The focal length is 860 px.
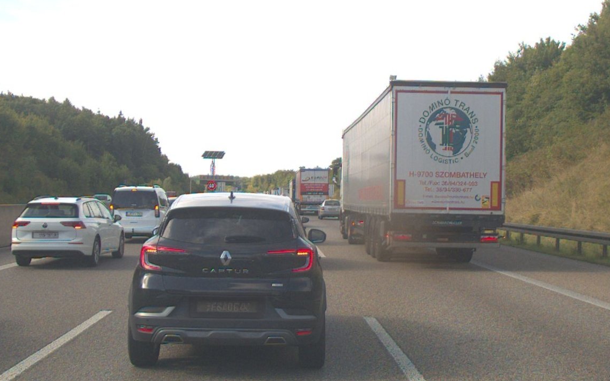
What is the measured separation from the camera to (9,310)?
1157 centimetres

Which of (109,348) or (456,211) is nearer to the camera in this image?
(109,348)

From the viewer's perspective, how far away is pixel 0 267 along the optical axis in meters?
18.4

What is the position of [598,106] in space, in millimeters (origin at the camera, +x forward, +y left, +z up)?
(56050, -19053, 5184)

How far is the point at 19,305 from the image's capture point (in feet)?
39.7

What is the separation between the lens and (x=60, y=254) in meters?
17.8

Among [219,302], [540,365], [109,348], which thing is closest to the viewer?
[219,302]

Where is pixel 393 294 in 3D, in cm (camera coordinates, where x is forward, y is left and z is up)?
(1418, -146, -163)

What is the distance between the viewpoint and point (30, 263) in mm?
17884

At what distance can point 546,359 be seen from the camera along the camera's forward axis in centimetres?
837

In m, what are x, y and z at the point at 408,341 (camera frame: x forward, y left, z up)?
(9.43, -1.14, -1.58)

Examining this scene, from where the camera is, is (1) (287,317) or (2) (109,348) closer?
(1) (287,317)

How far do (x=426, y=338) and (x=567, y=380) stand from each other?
230 cm

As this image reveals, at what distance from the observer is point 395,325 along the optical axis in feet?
34.9

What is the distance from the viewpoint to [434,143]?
61.8 feet

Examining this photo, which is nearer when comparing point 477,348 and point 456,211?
point 477,348

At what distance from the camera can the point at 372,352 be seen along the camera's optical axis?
346 inches

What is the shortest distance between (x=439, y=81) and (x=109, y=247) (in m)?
8.32

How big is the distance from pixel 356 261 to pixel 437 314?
9.79 m

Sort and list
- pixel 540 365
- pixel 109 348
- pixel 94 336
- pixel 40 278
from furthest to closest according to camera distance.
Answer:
pixel 40 278 > pixel 94 336 > pixel 109 348 > pixel 540 365

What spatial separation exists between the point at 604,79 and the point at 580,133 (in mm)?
6502

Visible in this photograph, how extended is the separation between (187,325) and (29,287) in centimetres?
837

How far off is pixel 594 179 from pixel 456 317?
1263 inches
